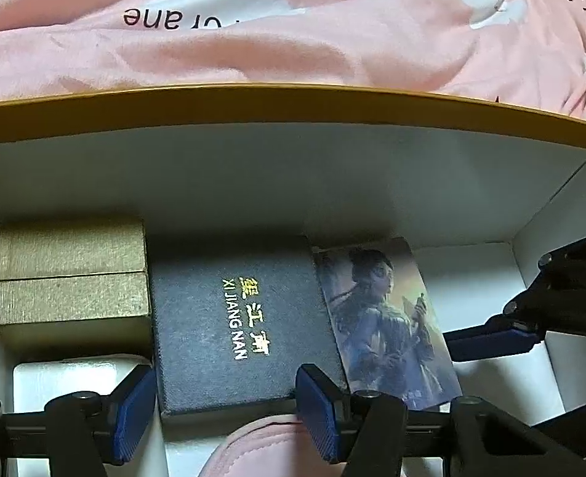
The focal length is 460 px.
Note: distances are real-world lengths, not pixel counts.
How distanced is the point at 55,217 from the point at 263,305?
0.09 metres

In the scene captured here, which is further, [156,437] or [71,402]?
[156,437]

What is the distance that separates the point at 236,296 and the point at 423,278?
118 millimetres

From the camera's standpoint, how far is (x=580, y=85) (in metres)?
0.42

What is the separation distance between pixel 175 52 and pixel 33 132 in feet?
0.62

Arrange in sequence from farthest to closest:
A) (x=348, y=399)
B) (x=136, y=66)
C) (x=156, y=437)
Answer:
(x=136, y=66), (x=156, y=437), (x=348, y=399)

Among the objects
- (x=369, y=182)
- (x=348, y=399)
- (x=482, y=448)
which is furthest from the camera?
(x=369, y=182)

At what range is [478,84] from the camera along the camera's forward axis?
366mm

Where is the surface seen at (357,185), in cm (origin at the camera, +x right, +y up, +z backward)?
(2.8, 2.3, -19.9)

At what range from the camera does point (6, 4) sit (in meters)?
0.27

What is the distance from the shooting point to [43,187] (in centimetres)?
14.7

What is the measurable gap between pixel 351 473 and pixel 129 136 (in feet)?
0.40

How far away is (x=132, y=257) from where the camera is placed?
161 mm

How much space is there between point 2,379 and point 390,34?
0.36 m

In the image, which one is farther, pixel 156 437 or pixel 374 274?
pixel 374 274

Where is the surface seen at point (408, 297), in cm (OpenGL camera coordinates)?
(5.8, -2.9, -22.6)

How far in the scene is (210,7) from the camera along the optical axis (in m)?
0.35

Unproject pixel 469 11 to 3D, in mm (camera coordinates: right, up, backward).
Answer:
(212, 262, -464)

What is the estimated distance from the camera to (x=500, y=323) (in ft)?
0.62

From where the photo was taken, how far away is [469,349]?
206mm

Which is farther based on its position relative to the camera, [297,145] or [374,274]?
[374,274]

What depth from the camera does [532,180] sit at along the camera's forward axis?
0.23 m

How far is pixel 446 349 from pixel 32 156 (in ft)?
0.65
